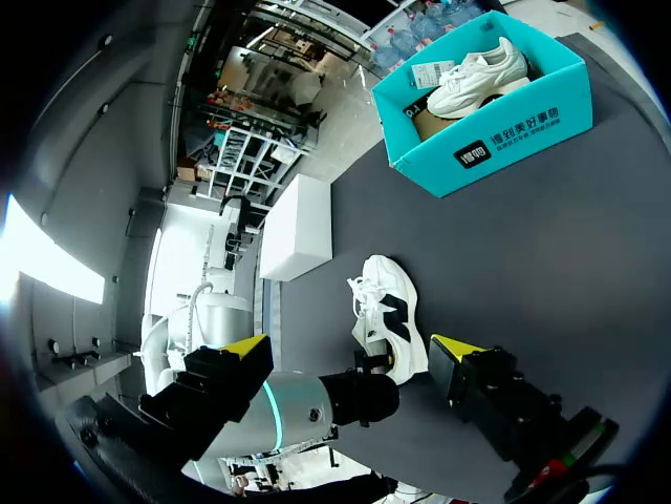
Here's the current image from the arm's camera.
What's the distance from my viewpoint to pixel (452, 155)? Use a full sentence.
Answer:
From the lens, pixel (452, 155) is about 306 millimeters away.
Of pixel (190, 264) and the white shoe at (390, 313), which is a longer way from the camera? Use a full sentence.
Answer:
Checking pixel (190, 264) against the white shoe at (390, 313), the farther from the camera turns out to be pixel (190, 264).
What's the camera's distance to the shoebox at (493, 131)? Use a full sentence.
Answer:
The shoebox at (493, 131) lies at roughly 241 millimeters from the camera.
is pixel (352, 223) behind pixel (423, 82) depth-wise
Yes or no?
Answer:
yes
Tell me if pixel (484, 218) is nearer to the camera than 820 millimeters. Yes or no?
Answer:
yes
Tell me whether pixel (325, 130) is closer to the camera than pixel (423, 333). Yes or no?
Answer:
no
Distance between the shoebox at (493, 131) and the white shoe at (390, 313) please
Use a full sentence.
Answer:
The straight-line distance between the shoebox at (493, 131) and the white shoe at (390, 313) is 368 millimeters.
